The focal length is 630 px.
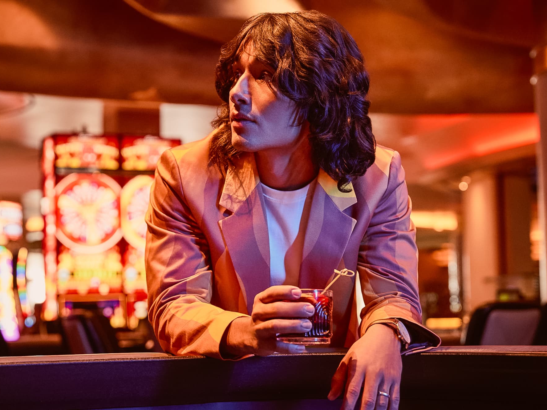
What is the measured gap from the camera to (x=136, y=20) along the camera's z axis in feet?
18.0

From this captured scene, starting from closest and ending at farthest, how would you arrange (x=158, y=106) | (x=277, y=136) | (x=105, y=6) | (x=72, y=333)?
(x=277, y=136), (x=72, y=333), (x=105, y=6), (x=158, y=106)

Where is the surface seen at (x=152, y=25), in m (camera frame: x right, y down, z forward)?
(-1.07, -1.59, 5.54)

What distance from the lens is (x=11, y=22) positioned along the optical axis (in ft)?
16.7

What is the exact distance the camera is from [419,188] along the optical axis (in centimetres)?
1386

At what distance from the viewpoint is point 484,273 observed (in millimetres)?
12042

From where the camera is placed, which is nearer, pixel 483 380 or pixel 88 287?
pixel 483 380

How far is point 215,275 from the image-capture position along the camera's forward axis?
1.32 metres

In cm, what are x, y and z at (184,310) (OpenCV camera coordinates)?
(-16, 19, 114)

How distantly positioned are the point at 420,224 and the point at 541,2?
11.4 m

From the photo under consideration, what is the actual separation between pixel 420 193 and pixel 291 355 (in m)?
13.5

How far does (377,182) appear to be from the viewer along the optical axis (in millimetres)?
1331

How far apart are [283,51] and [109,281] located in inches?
203

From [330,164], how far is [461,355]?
468 millimetres

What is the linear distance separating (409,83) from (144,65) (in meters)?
2.67

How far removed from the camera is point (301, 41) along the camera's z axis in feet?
4.14

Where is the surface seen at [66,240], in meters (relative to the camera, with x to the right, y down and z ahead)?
(-1.93, 0.33, 5.82)

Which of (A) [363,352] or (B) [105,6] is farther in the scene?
(B) [105,6]

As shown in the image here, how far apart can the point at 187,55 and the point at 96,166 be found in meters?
1.35

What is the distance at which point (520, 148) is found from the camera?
1028 centimetres

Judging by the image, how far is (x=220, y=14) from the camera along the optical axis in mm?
4832

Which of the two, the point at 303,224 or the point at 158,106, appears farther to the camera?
the point at 158,106

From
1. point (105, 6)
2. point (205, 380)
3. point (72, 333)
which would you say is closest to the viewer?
point (205, 380)
